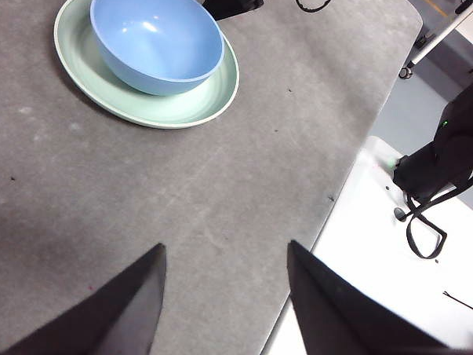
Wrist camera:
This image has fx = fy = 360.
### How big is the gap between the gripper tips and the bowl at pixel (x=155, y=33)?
It's 36.4 centimetres.

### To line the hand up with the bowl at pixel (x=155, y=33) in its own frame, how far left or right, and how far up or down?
It's 8.6 centimetres to the left and 7.1 centimetres up in the gripper's frame.

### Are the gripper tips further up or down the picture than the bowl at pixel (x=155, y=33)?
The gripper tips are further down in the picture.

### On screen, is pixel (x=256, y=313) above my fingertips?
No.

